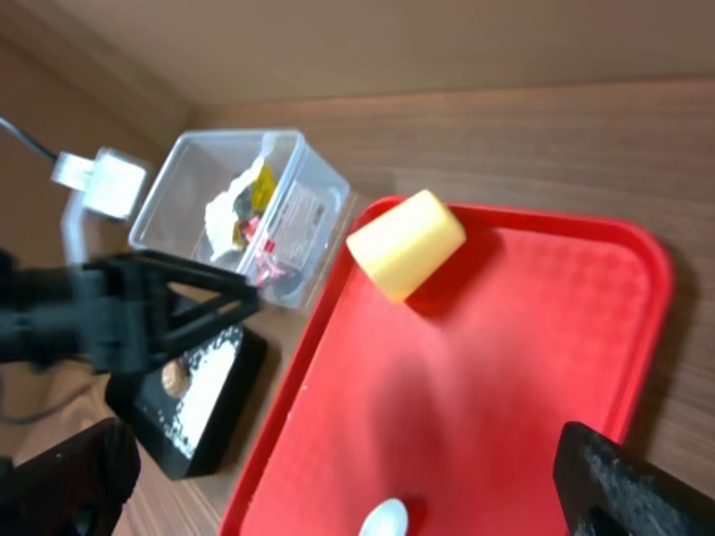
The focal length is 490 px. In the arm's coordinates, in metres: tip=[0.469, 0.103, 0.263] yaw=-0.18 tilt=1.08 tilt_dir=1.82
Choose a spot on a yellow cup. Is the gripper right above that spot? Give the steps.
Yellow cup: pixel (402, 244)
Going straight down, the gripper lands at: (625, 502)
Gap right in the picture ≈ -0.107 m
Gap up in the picture ≈ 0.192 m
Picture right, in the arm's axes = (cos(yaw), sin(yaw)) = (cos(-0.18), sin(-0.18)) = (0.984, -0.179)
Picture up, in the arm's axes = (-sin(yaw), cos(yaw)) = (0.179, 0.984)
Move = gap right × picture right + gap up × picture up = -0.107 × (0.984, -0.179) + 0.192 × (0.179, 0.984) = (-0.071, 0.208) m
Target = tip + move = (0.469, 0.103) + (-0.071, 0.208) = (0.398, 0.311) m
Distance to move = √((-0.071)² + 0.208²) = 0.220 m
Lined up (within 0.02 m)? 0.220 ≥ 0.02, so no
